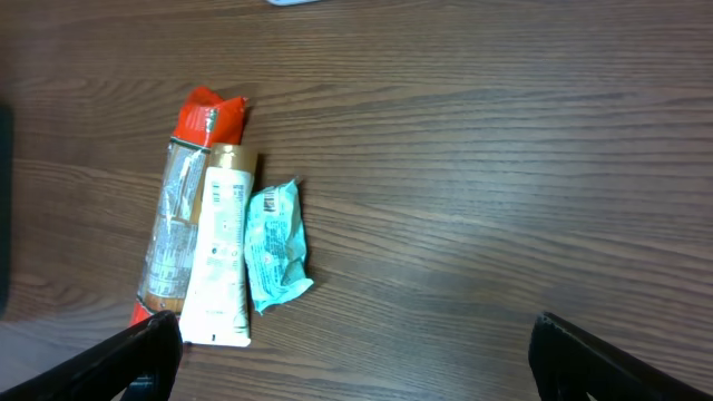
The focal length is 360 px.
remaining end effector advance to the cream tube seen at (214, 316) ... 21.6 centimetres
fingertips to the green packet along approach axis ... 23.0 centimetres
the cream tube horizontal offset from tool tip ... left by 14.5 centimetres
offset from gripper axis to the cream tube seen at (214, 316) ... left by 14.5 centimetres; down by 19.5 centimetres
